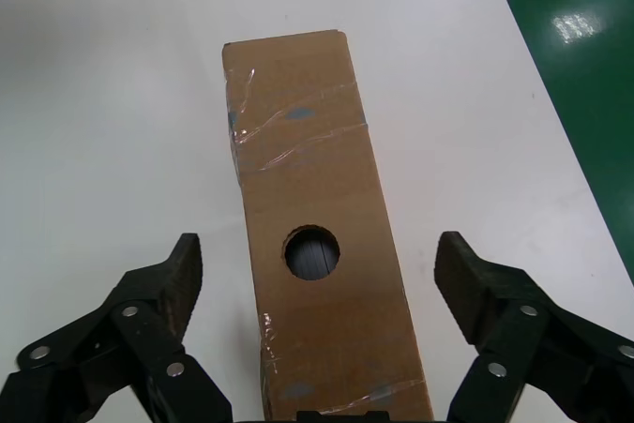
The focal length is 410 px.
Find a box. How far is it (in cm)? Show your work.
Position in the image: (340, 368)
Edges: (249, 241), (389, 224)
Size in the image = sqrt((389 - 249)**2 + (241 - 224)**2) = 141 px
True size ~ 4.9 cm
Distance from the camera = focal length * true size / size in the image = 410 * 4.9 / 141 = 14.2 cm
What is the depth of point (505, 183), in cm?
41.4
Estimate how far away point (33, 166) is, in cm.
41.2
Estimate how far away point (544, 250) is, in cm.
39.5
